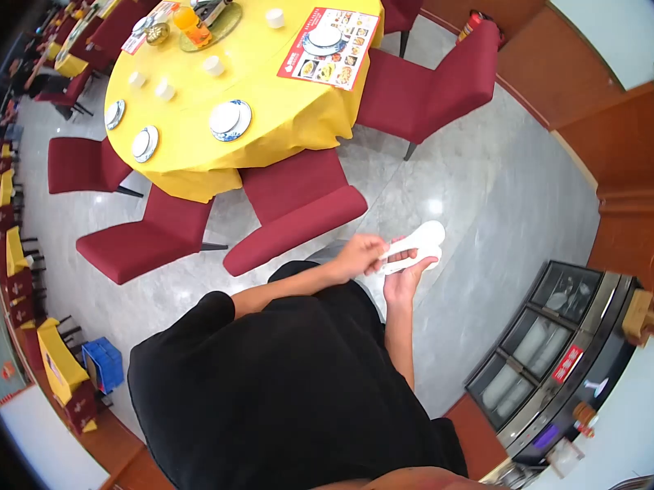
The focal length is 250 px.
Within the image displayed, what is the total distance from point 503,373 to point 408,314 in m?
1.492

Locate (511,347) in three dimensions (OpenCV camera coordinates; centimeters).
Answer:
(127.2, 73.5, 131.4)

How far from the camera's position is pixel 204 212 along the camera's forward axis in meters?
1.150

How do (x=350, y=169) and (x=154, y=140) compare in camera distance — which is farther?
(x=350, y=169)

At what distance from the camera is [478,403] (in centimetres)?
131.9

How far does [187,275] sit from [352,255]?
159.6cm

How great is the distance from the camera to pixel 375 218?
1.503m

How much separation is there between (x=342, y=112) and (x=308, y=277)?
0.754 m

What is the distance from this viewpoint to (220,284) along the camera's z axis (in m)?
1.637

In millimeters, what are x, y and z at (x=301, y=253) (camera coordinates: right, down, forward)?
(-147, 50, 1458)

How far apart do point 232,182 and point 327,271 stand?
862 mm

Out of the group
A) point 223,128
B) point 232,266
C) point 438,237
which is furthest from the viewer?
point 223,128

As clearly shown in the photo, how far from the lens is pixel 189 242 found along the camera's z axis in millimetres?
1097

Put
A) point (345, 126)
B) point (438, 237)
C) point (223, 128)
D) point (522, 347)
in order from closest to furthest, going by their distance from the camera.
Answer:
1. point (438, 237)
2. point (223, 128)
3. point (345, 126)
4. point (522, 347)

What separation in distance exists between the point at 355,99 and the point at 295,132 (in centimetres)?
31.8

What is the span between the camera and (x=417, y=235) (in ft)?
1.501

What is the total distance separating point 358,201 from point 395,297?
25.3 cm

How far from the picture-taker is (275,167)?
100.0 centimetres

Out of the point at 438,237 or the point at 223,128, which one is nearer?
the point at 438,237

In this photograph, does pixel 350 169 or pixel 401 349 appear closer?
pixel 401 349

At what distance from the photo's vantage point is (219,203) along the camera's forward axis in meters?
1.557

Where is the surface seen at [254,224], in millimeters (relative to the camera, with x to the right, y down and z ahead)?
(-447, -121, 1502)

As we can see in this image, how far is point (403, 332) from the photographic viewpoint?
0.453m
